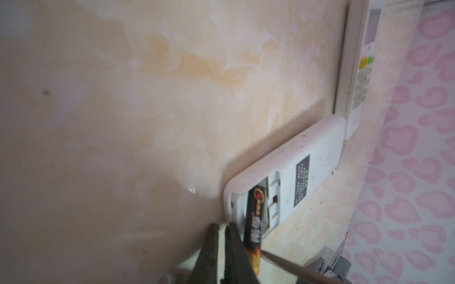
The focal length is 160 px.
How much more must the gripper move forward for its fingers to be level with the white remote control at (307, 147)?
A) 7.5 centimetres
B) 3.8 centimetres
B)
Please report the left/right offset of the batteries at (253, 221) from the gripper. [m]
right: 0.019 metres
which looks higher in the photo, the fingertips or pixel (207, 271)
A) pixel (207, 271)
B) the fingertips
B)
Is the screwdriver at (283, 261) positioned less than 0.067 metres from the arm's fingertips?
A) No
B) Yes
B)
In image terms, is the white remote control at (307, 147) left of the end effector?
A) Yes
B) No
B)
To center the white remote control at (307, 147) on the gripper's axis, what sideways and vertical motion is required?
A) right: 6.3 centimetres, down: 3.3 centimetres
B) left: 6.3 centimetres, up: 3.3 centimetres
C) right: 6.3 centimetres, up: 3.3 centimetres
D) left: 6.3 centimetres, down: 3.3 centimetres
C)
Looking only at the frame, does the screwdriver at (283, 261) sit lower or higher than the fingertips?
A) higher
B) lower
B)
